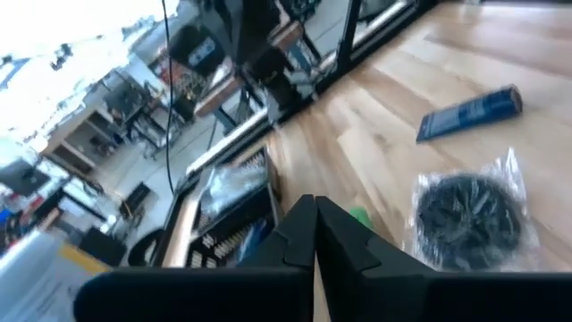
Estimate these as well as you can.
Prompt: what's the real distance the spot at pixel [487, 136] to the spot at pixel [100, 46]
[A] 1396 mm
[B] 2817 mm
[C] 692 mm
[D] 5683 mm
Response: [D]

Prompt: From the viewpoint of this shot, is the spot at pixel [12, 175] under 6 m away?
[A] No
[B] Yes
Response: [B]

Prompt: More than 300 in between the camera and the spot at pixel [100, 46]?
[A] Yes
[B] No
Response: [B]

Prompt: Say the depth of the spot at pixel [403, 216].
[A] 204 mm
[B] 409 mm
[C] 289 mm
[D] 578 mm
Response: [C]

